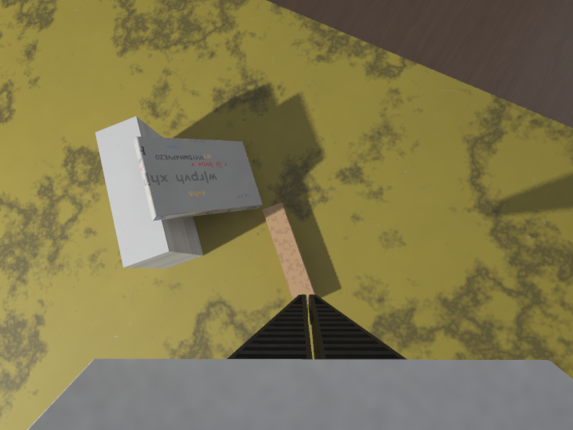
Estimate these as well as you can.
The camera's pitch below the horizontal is 77 degrees.
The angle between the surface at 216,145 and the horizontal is 46 degrees.
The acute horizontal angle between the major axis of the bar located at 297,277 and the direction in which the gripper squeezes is 71 degrees.
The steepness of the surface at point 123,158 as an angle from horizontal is 0 degrees.
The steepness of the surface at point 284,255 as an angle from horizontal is 0 degrees.
